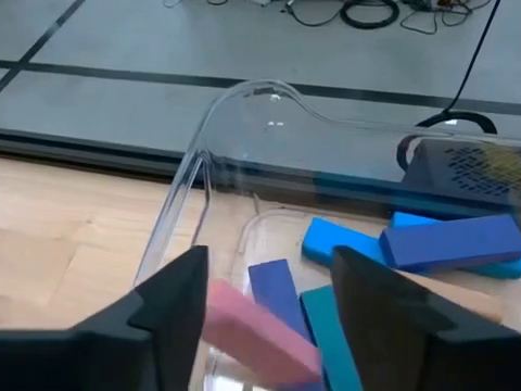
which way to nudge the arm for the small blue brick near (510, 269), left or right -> right
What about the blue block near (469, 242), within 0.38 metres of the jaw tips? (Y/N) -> Y
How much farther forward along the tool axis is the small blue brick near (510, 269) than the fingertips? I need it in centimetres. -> roughly 8.2 centimetres
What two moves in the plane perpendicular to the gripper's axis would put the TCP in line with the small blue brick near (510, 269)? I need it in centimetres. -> 15.1 centimetres right, 5.7 centimetres down
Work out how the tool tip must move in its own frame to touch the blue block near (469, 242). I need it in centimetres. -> 12.3 centimetres right, 3.9 centimetres down, 8.3 centimetres forward
